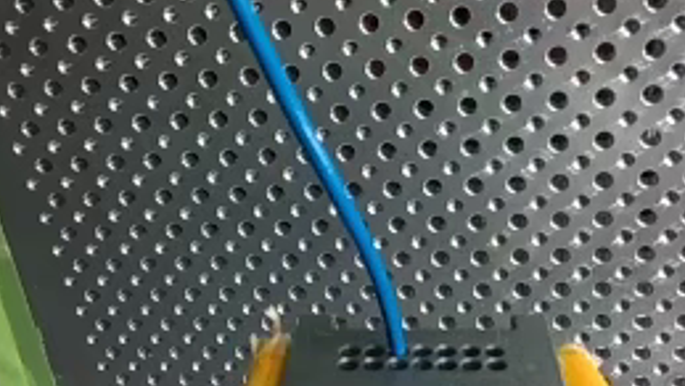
point (509, 154) depth estimate (inches): 14.5
point (482, 326) camera range (inches): 16.5
viewer distance to point (612, 350) (inches): 15.9
depth to point (149, 276) (inches): 17.6
point (43, 382) depth from viewpoint (inches): 19.9
point (305, 308) observed depth (inches): 17.1
